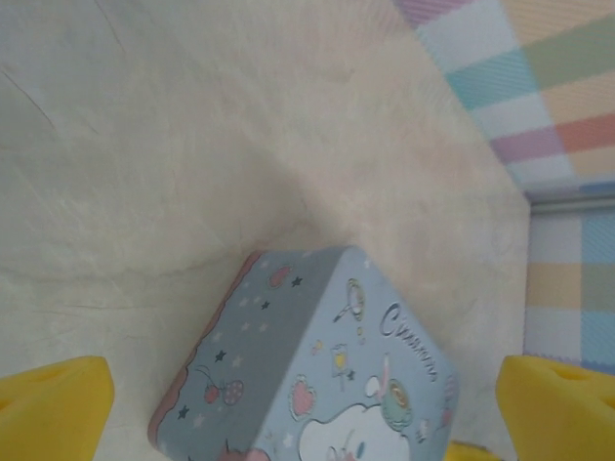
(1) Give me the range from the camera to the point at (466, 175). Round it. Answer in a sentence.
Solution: It's 0.51 m away.
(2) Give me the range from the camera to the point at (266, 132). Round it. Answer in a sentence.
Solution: It's 0.26 m away.
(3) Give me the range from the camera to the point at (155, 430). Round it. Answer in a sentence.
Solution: It's 0.18 m away.
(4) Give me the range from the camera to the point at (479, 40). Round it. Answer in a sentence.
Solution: It's 0.45 m away.
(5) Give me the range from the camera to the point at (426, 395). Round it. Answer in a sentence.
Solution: It's 0.25 m away.
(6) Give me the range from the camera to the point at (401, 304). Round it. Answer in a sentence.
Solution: It's 0.23 m away.
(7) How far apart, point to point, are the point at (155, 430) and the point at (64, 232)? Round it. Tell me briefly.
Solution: 0.10 m or so.
